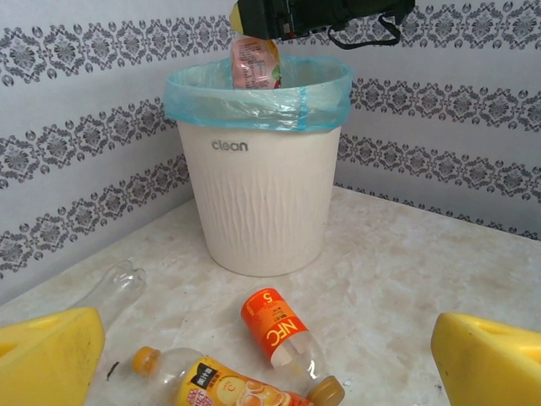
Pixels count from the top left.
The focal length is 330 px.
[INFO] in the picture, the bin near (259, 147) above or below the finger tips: Above
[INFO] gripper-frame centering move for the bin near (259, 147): 0.009 meters left, 0.043 meters down
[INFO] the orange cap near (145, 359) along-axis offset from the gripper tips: 0.190 meters
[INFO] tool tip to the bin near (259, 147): 0.330 meters
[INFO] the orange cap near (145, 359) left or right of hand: Left
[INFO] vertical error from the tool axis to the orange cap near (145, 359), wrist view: 0.248 meters down
